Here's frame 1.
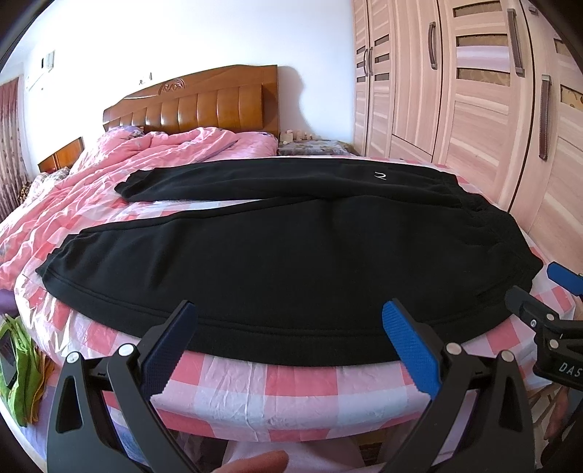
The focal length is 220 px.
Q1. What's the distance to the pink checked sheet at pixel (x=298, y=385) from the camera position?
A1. 6.0 inches.

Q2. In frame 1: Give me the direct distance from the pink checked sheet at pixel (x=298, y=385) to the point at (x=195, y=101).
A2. 76.8 inches.

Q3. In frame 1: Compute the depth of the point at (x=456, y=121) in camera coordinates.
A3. 19.8 inches.

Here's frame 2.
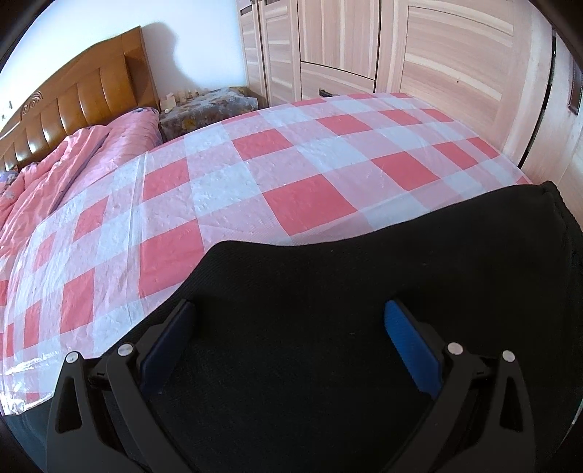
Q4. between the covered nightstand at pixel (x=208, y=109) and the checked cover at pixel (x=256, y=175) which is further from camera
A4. The covered nightstand.

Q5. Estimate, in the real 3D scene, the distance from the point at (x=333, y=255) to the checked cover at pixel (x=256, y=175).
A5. 5.0 inches.

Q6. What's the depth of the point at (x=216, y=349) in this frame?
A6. 3.7 inches.

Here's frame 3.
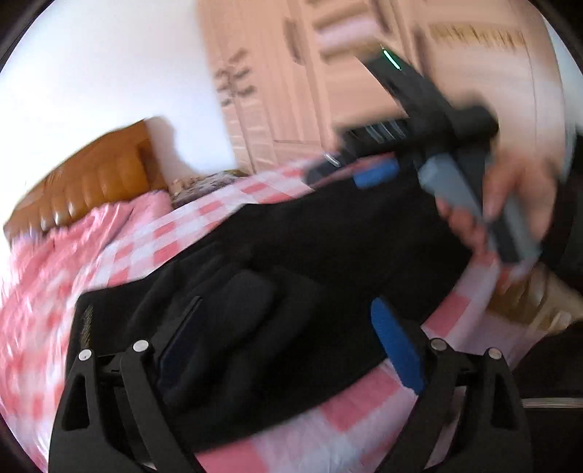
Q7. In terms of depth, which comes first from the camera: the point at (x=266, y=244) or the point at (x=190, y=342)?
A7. The point at (x=190, y=342).

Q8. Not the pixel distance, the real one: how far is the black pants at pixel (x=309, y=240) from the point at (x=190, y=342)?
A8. 8.4 inches.

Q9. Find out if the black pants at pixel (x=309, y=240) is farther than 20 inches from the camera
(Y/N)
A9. N.

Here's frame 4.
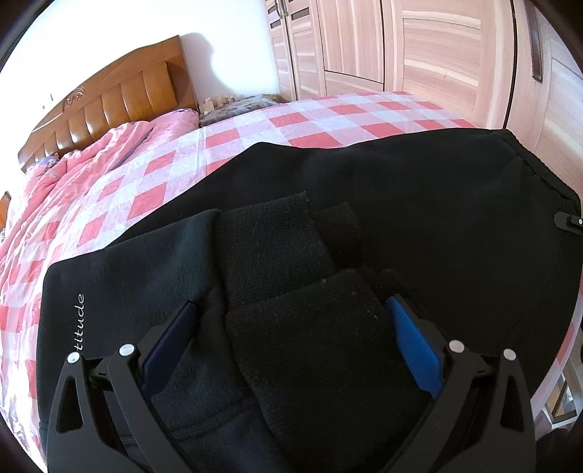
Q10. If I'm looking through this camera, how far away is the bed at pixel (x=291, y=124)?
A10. 12.9 inches.

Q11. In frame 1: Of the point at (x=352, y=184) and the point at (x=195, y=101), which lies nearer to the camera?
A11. The point at (x=352, y=184).

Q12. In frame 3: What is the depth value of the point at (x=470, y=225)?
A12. 5.9 inches.

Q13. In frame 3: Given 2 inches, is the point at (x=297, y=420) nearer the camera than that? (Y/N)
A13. N.

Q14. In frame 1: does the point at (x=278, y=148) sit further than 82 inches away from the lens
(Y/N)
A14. N.

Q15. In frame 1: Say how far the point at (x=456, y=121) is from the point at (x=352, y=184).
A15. 20.8 inches.

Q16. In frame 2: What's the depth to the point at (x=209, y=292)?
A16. 4.2 inches.

